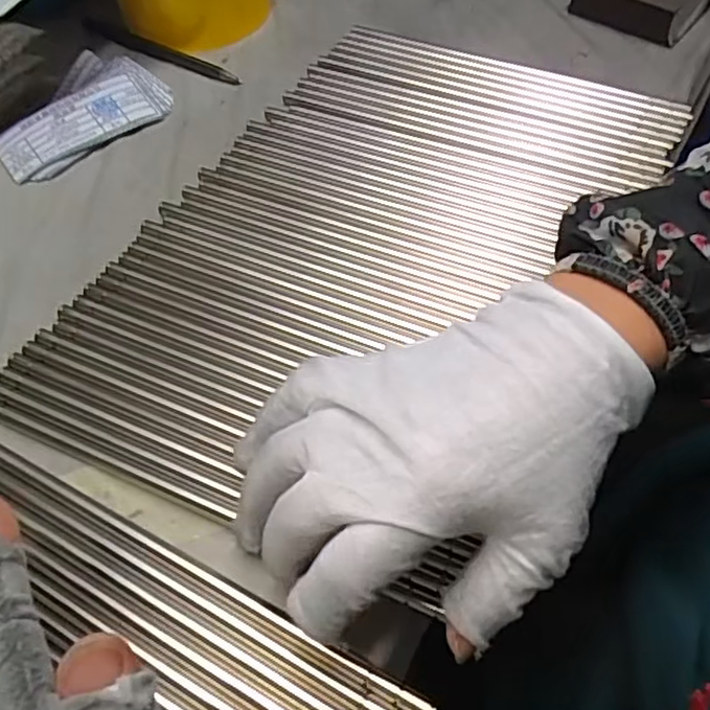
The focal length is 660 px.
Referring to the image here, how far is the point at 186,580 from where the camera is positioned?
25.4cm

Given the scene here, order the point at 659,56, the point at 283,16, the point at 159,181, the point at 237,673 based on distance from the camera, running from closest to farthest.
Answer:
the point at 237,673 < the point at 159,181 < the point at 659,56 < the point at 283,16

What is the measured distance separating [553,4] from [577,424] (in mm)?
381

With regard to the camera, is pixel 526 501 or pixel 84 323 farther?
pixel 84 323

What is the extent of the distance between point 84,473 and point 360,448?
0.448 ft

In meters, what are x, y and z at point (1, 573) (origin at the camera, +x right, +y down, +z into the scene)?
(-0.099, 0.061, 0.190)

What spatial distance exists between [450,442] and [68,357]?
19.7 centimetres

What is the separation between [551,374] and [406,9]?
1.140ft

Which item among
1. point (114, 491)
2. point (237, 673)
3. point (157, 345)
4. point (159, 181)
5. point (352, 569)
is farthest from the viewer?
point (159, 181)

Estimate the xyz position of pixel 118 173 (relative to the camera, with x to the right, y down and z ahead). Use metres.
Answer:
(-0.138, -0.107, 0.383)

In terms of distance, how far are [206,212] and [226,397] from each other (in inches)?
4.73

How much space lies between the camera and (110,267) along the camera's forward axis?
34.0cm

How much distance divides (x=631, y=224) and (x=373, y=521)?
0.454ft

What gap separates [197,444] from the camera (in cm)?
28.4

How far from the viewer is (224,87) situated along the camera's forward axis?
42.4 cm

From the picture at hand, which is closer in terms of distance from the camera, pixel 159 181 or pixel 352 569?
pixel 352 569

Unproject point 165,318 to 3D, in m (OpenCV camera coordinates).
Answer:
(-0.092, -0.018, 0.322)

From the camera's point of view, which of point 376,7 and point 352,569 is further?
point 376,7

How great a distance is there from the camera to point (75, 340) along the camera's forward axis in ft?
1.042

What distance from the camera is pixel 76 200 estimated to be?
1.228ft

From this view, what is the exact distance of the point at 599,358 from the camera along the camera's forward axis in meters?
0.213

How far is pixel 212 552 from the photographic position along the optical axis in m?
0.267

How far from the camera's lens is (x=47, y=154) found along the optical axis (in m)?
0.390
